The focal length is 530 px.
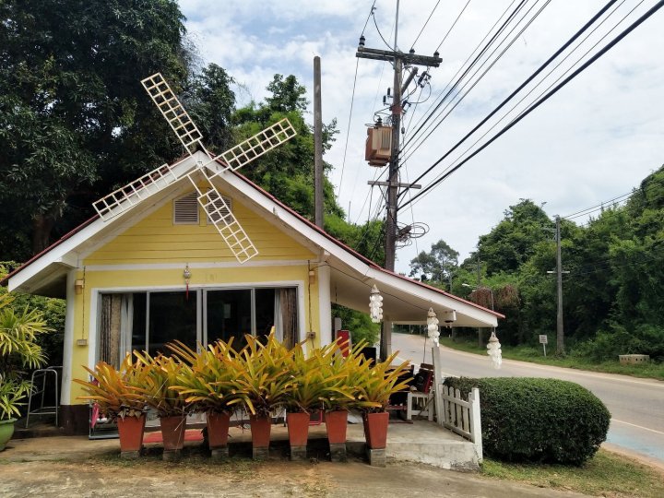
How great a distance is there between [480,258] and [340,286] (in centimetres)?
5114

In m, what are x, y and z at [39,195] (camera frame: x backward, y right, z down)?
(-13.40, -7.36, -1.36)

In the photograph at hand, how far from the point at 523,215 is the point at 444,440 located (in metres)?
53.3

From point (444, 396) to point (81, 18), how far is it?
44.0 feet

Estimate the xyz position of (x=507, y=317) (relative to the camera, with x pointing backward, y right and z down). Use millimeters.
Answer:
(-41500, 13681, 5350)

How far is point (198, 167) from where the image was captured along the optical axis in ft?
27.1

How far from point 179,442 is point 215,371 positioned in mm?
1058

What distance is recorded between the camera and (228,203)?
29.2ft

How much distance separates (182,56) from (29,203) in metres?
7.56

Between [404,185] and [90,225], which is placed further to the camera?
[404,185]

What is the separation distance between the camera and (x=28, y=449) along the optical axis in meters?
7.16

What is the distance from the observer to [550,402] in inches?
313

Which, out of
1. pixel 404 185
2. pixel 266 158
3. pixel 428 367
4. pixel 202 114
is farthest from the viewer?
pixel 266 158

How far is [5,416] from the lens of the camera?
7352 millimetres

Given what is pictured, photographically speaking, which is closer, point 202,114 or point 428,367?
point 428,367

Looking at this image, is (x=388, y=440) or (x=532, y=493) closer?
(x=532, y=493)

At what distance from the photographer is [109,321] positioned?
845 centimetres

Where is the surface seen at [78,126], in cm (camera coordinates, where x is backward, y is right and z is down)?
(-1567, -744, -359)

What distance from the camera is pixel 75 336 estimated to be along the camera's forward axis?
8.27 m

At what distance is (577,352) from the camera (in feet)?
99.3

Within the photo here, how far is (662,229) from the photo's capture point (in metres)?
26.1

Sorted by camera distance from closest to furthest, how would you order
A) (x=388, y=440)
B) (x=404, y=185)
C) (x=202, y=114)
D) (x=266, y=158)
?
(x=388, y=440), (x=404, y=185), (x=202, y=114), (x=266, y=158)

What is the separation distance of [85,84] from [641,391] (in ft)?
63.7
